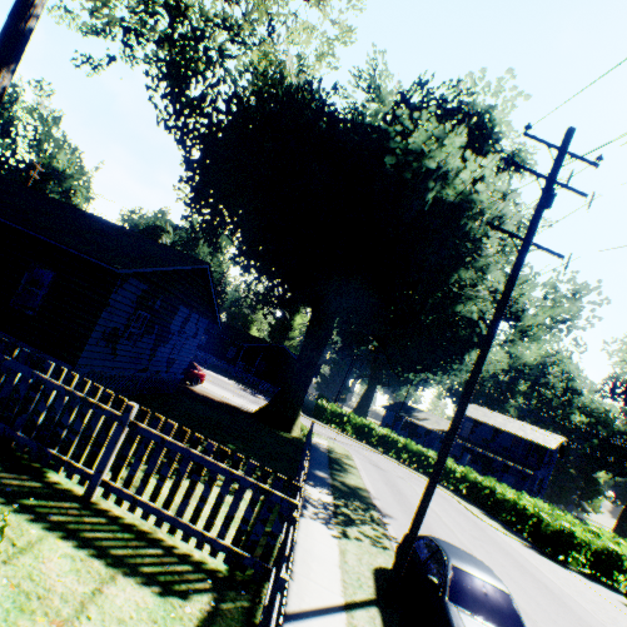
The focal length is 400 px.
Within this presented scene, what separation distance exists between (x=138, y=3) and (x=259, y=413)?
71.2 feet

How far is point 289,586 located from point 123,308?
1020cm

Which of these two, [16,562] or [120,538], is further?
[120,538]

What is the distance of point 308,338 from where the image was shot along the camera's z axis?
91.1 feet

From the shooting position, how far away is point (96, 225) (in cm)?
1612

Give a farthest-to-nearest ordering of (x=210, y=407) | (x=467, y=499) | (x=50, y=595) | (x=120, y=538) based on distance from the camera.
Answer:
(x=467, y=499), (x=210, y=407), (x=120, y=538), (x=50, y=595)

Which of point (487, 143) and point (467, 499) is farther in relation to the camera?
point (467, 499)

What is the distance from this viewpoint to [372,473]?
25608 mm

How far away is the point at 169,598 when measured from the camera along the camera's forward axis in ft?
18.5

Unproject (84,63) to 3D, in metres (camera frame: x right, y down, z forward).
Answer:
(-9.62, -10.45, 16.33)

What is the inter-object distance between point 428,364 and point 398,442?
52.3ft

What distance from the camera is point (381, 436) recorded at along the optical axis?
43.1 m

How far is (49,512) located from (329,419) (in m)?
40.2

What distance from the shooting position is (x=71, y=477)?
24.1 feet

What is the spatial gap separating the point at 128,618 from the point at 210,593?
1598 mm

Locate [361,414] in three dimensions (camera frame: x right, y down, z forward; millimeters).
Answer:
(8848, 19557, 77092)

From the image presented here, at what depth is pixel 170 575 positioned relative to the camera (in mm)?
6181

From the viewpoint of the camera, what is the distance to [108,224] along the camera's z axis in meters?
17.4

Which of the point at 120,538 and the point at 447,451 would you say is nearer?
the point at 120,538

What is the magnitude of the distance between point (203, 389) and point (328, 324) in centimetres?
1014

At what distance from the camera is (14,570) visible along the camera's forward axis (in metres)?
4.77

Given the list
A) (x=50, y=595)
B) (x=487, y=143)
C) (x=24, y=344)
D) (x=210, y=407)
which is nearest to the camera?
(x=50, y=595)

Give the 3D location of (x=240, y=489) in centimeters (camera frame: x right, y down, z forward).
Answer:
(-137, 330, 728)
